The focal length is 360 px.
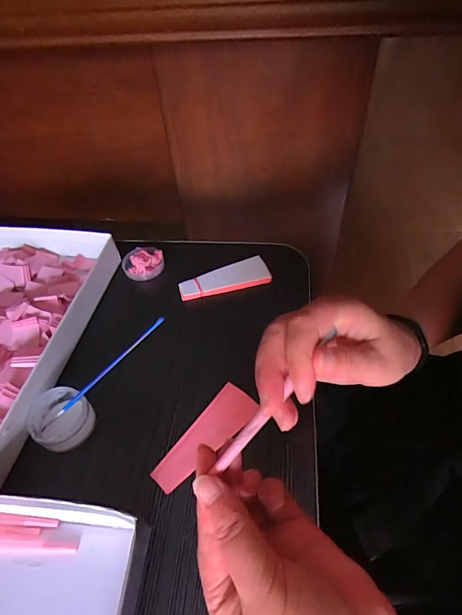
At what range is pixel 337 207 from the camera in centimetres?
76.4

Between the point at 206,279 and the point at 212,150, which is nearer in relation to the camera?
the point at 206,279

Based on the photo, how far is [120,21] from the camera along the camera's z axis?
0.443 m

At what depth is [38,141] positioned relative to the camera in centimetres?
78.0

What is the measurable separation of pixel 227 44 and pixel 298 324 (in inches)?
16.13

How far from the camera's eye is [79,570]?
0.258 meters

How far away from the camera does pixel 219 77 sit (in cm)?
52.0

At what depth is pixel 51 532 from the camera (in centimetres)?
27.1

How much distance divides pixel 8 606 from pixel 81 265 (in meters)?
0.355

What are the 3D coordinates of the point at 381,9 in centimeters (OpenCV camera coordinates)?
(16.4, -32.6, 39.9)

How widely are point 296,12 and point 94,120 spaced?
46.6 centimetres

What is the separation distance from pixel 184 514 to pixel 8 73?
0.779m

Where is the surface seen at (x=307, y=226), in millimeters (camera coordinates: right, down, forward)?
(169, -177, 792)

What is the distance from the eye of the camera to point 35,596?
250mm

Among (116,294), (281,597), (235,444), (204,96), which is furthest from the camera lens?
(204,96)

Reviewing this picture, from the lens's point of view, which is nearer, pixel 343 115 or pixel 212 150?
pixel 343 115

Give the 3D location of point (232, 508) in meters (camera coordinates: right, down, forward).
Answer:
(0.001, 0.109, 0.192)

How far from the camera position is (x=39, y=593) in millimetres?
251

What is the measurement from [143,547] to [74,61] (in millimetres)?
723

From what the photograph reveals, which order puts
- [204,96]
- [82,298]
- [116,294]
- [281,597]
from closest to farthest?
[281,597] < [82,298] < [116,294] < [204,96]

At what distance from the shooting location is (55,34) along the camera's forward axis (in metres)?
0.458

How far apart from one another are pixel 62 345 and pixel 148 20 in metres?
0.396

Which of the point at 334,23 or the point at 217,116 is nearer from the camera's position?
the point at 334,23
